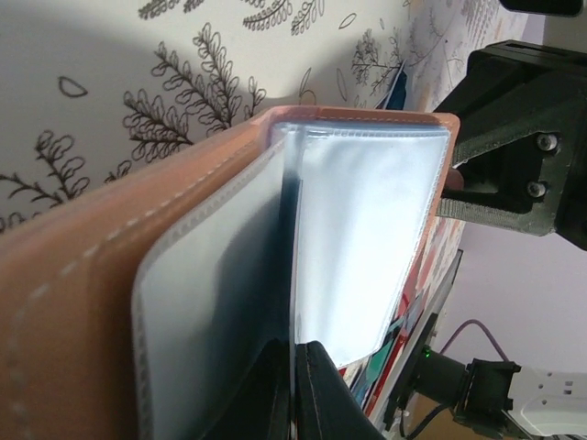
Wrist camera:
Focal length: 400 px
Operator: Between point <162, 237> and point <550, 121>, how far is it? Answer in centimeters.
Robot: About 15 cm.
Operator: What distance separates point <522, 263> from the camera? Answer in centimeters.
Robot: About 75 cm.
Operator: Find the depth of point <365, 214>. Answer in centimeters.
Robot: About 10 cm.
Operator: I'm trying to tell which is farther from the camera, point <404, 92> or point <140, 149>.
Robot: Point <404, 92>.
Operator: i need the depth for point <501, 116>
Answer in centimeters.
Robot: About 15 cm.
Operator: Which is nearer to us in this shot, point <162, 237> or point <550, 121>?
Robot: Point <162, 237>.
